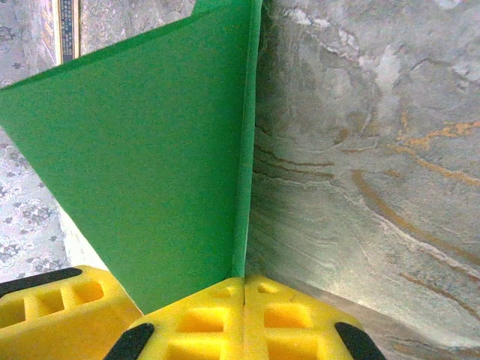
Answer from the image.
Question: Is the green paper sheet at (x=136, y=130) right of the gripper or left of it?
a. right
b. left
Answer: b. left

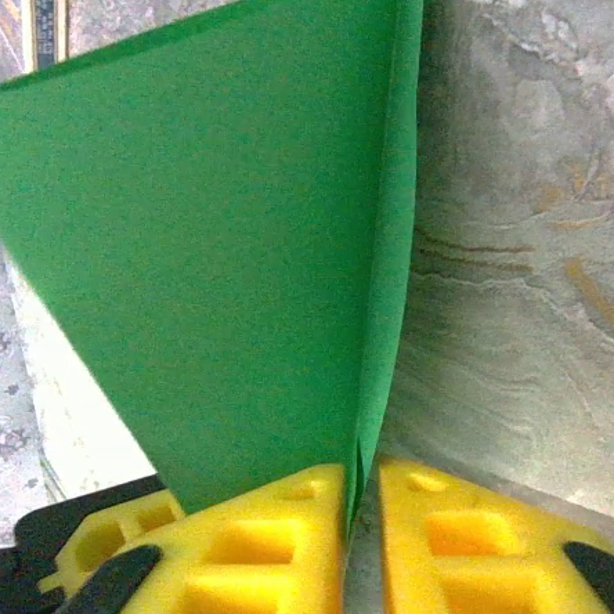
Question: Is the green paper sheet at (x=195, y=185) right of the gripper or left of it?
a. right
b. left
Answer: b. left

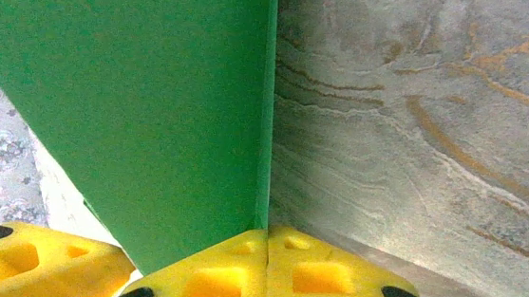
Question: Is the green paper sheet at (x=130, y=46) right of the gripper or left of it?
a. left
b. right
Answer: a. left

